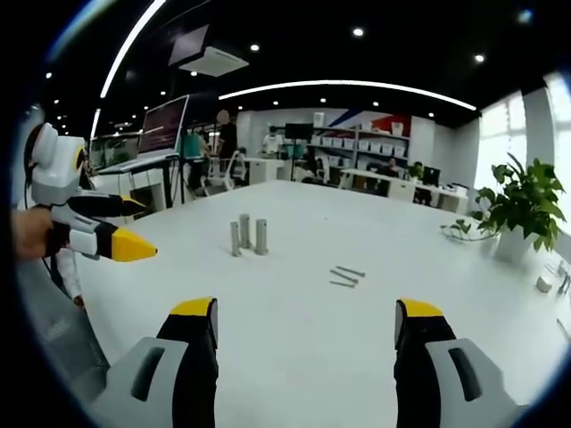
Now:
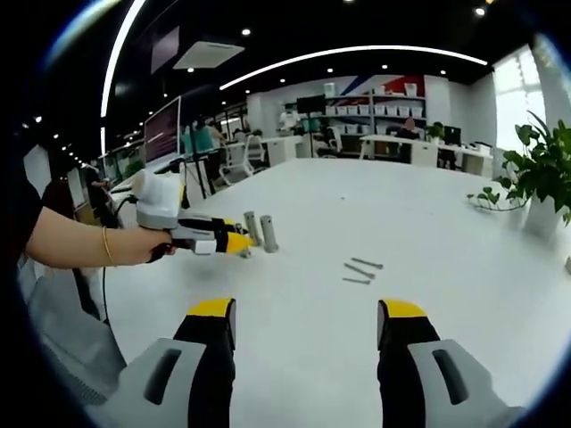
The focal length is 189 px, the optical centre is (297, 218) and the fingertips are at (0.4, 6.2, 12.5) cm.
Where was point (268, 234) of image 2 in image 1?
[261, 237]
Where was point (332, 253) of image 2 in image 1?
[318, 261]
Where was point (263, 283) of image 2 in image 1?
[253, 280]
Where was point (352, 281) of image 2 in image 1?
[338, 284]
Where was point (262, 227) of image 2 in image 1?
[256, 230]
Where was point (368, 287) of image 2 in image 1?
[353, 290]
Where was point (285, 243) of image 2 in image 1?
[274, 248]
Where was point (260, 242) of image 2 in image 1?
[249, 244]
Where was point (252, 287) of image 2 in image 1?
[239, 283]
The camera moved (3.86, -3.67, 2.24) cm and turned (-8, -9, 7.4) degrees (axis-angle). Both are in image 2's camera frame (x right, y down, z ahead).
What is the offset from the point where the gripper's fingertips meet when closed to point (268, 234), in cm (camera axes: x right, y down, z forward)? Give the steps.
Match in image 1: (261, 237)
Lens distortion: small
Corrected for the turn = (261, 237) rotated by (8, 9, -7.4) degrees = (292, 213)
Parallax in x = 292 - 268 = 24 px
Pixels from centre = 292 - 297 = -5 px
Depth = (focal length * move right - pixels from centre * move ahead) / parallax = (189 * 3.86 - (-5) * 2.24) / 24 = (729.54 - (-11.2)) / 24 = 740.74 / 24 = 30.9 cm
Right of the camera ≈ -4.7 cm
Down from the camera ≈ 2.8 cm
Offset = (right, down, depth) - fingertips = (-4.7, 2.8, 30.9) - (0.4, 6.2, 12.5) = (-5.1, -3.4, 18.4) cm
Between the fingers? no
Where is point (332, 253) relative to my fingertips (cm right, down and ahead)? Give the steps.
Match in image 1: (318, 261)
Lens distortion: small
Corrected for the turn = (318, 261) rotated by (8, 9, -7.4) degrees = (352, 230)
Parallax in y = 230 - 253 = -23 px
Pixels from centre = 230 - 218 = 12 px
Depth = (focal length * move down - pixels from centre * move ahead) / parallax = (189 * (-3.67) - 12 * 2.24) / (-23) = (-693.63 - 26.88) / (-23) = -720.51 / (-23) = 31.3 cm
Right of the camera ≈ 5.9 cm
Down from the camera ≈ 6.0 cm
Offset = (right, down, depth) - fingertips = (5.9, 6.0, 31.3) - (0.4, 6.2, 12.5) = (5.5, -0.2, 18.8) cm
Between the fingers? no
